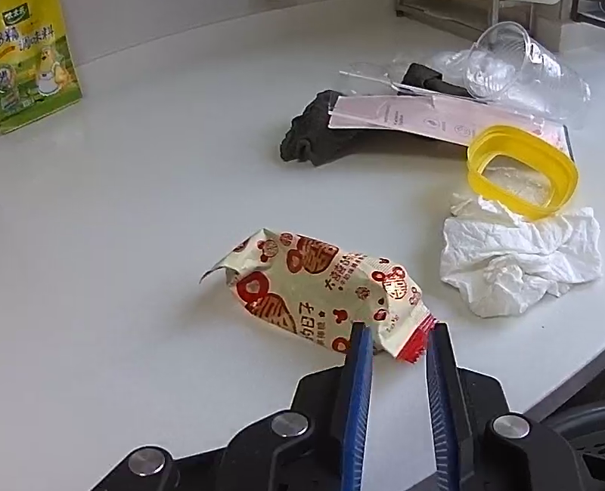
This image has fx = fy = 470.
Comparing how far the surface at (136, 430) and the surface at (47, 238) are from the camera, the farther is the surface at (47, 238).
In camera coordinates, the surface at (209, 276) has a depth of 25.9 cm.
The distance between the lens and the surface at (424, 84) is 34.6 cm.
